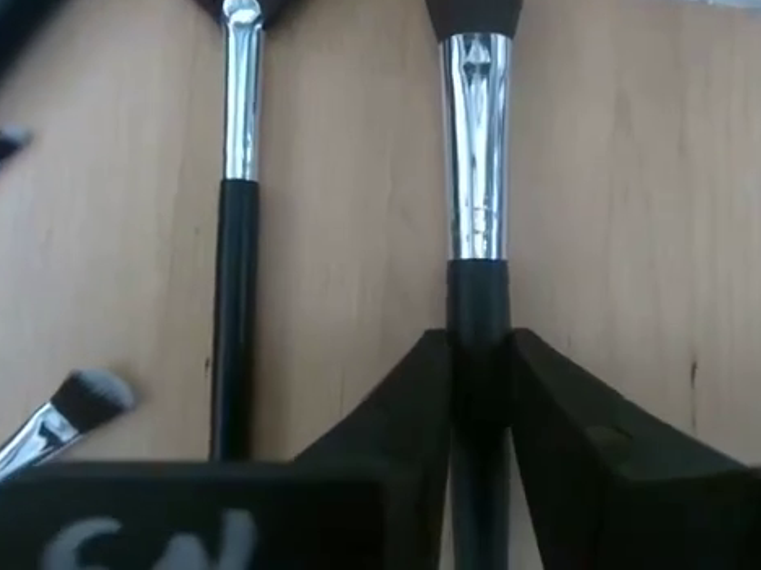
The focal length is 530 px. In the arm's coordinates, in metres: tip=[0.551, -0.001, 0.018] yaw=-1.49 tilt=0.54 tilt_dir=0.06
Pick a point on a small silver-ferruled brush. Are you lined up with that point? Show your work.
Small silver-ferruled brush: at (93, 397)
Where the gripper would land: (474, 368)
Gap right in the image ≈ -0.077 m
Gap up in the image ≈ -0.007 m
Image right, in the arm's axes = (cos(yaw), sin(yaw)) = (cos(-1.49), sin(-1.49)) = (0.081, -0.997)
Image up, in the arm's axes = (-sin(yaw), cos(yaw)) = (0.997, 0.081)
Move = gap right × image right + gap up × image up = -0.077 × (0.081, -0.997) + (-0.007) × (0.997, 0.081) = (-0.013, 0.076) m
New position = tip + move = (0.551, -0.001) + (-0.013, 0.076) = (0.538, 0.075) m
Distance to move = √((-0.013)² + 0.076²) = 0.077 m
Lined up (within 0.02 m)? 0.077 ≥ 0.02, so no
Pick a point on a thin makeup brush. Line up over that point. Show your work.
Thin makeup brush: at (246, 18)
Where the gripper would land: (474, 368)
Gap right in the image ≈ -0.047 m
Gap up in the image ≈ 0.071 m
Image right, in the arm's axes = (cos(yaw), sin(yaw)) = (cos(-1.49), sin(-1.49)) = (0.081, -0.997)
Image up, in the arm's axes = (-sin(yaw), cos(yaw)) = (0.997, 0.081)
Move = gap right × image right + gap up × image up = -0.047 × (0.081, -0.997) + 0.071 × (0.997, 0.081) = (0.067, 0.053) m
New position = tip + move = (0.551, -0.001) + (0.067, 0.053) = (0.618, 0.052) m
Distance to move = √(0.067² + 0.053²) = 0.085 m
Lined up to begin with (within 0.02 m)? 0.085 ≥ 0.02, so no
